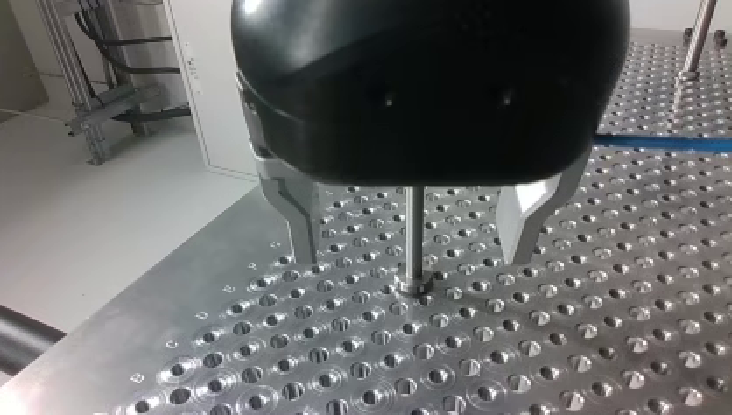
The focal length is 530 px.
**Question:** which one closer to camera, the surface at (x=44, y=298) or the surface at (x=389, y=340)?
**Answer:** It looks like the surface at (x=389, y=340) is nearer.

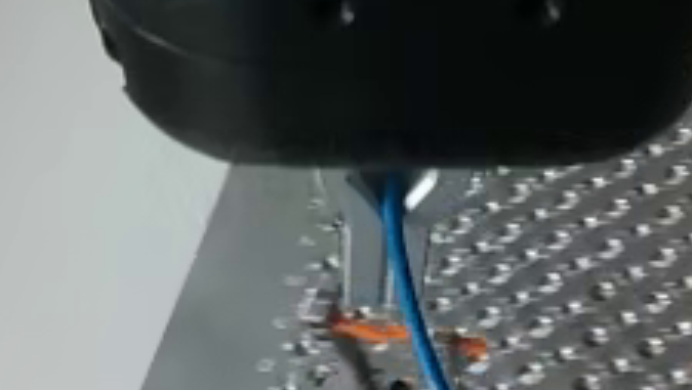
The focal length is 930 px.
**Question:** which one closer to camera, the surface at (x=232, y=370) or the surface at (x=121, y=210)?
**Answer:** It looks like the surface at (x=232, y=370) is nearer.

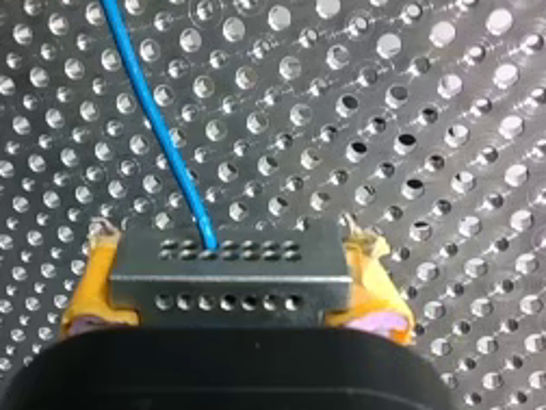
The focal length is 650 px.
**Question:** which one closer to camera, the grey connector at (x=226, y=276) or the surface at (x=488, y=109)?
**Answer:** It looks like the grey connector at (x=226, y=276) is nearer.

